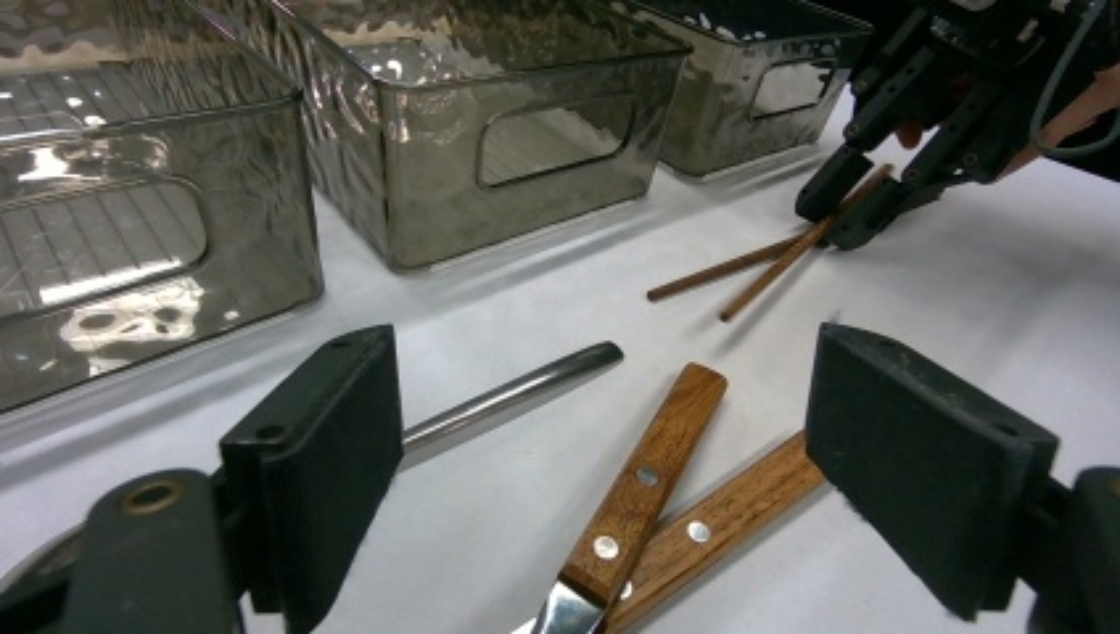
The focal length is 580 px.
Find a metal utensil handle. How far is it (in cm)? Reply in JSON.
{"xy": [600, 561], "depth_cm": 13.2}
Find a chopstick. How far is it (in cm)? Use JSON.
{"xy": [817, 231], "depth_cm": 29.4}
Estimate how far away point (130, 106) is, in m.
0.299
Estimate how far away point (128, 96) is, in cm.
30.7
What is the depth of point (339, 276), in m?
0.225
